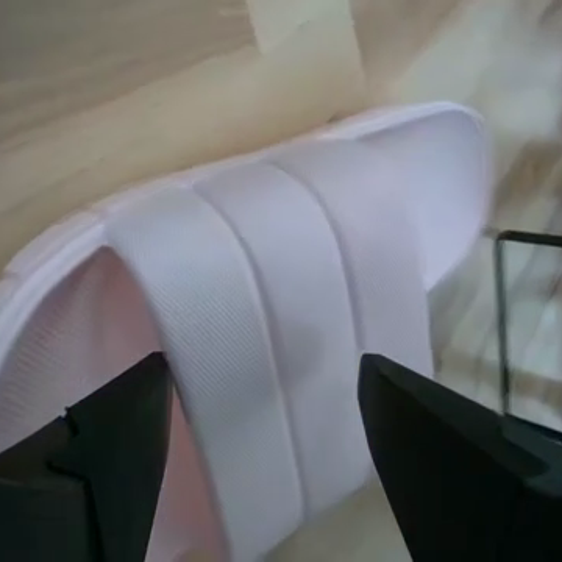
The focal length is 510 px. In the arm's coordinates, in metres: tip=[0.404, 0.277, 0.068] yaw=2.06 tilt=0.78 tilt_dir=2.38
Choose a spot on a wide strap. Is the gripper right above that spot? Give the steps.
Wide strap: at (263, 297)
Where the gripper would land: (254, 370)
Gap right in the picture: about 0.003 m
Gap up in the picture: about 0.016 m
Picture right, in the arm's axes = (cos(yaw), sin(yaw)) = (cos(2.06), sin(2.06)) = (-0.470, 0.883)
Picture up, in the arm's axes = (-sin(yaw), cos(yaw)) = (-0.883, -0.470)
Move = gap right * picture right + gap up * picture up = 0.003 * (-0.470, 0.883) + 0.016 * (-0.883, -0.470) = (-0.016, -0.005) m
Target = tip + move = (0.404, 0.277) + (-0.016, -0.005) = (0.388, 0.272) m
Length of the move = sqrt((-0.016)^2 + (-0.005)^2) = 0.017 m
Lined up (within 0.02 m)? 0.017 < 0.02, so yes
